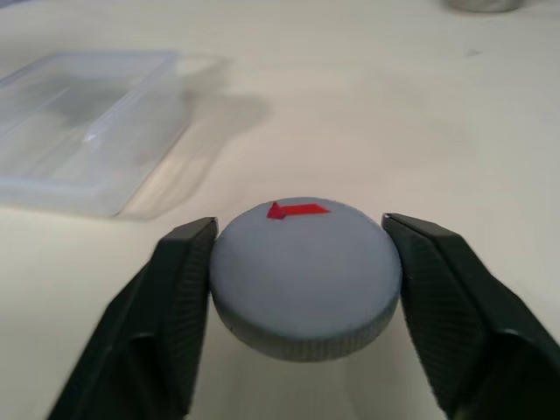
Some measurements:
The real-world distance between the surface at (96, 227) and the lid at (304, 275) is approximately 14.7 centimetres.
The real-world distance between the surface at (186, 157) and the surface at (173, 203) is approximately 4.3 centimetres.
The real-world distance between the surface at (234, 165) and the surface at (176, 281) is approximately 15.6 centimetres.
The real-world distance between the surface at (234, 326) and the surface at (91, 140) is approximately 12.2 centimetres.
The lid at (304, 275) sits 8.0 centimetres from the camera.
